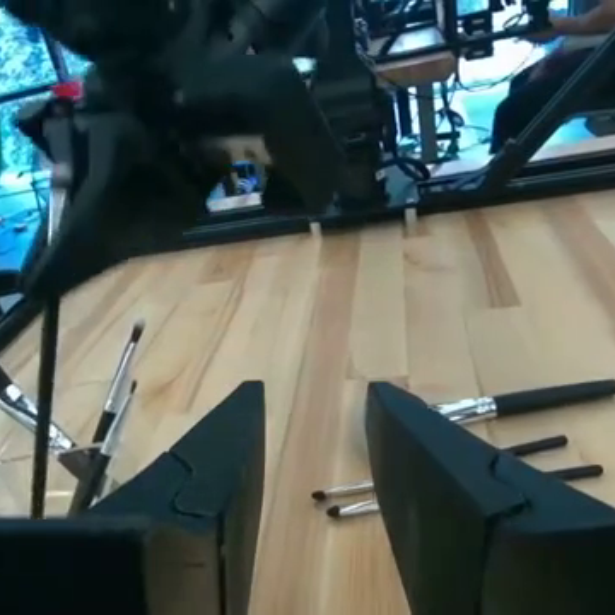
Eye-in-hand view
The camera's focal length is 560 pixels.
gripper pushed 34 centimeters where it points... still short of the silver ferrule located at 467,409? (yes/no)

no

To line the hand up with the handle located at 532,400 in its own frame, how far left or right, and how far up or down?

right 14.8 centimeters, then down 10.8 centimeters

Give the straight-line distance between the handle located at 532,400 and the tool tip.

approximately 27.0 centimeters

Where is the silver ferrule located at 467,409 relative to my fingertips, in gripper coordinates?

right 11.1 centimeters, then down 11.6 centimeters, then forward 20.3 centimeters

